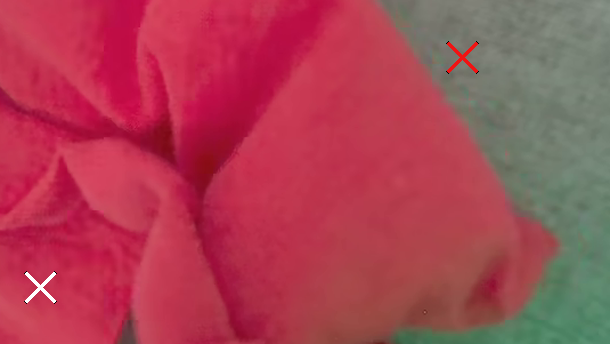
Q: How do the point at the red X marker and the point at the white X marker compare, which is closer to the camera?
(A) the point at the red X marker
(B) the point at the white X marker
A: A
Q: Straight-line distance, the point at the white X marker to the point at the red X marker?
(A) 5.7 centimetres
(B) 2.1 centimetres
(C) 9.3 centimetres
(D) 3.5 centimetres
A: C
